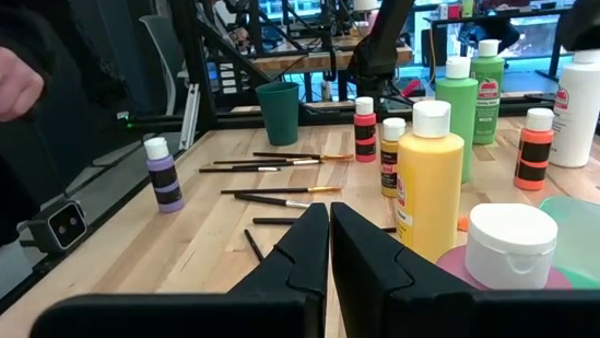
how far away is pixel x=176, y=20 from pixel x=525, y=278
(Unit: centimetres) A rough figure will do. 75 centimetres
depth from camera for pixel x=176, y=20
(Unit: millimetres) 703 millimetres
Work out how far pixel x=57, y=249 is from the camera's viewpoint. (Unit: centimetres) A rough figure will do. 40 centimetres
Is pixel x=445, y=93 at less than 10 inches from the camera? no
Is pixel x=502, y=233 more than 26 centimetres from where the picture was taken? no
